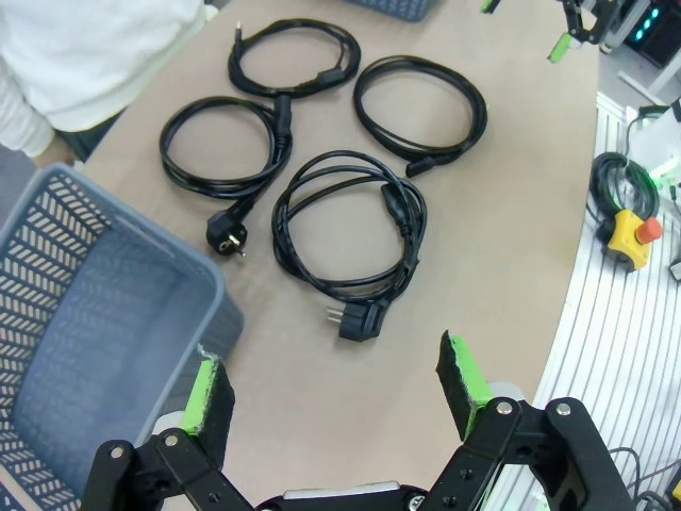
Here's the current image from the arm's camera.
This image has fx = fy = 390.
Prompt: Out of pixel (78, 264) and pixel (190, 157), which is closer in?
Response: pixel (78, 264)

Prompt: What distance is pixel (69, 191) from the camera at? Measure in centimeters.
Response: about 29.6 cm

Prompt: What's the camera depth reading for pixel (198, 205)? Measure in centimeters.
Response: about 39.9 cm

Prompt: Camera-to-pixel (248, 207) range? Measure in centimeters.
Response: about 39.5 cm

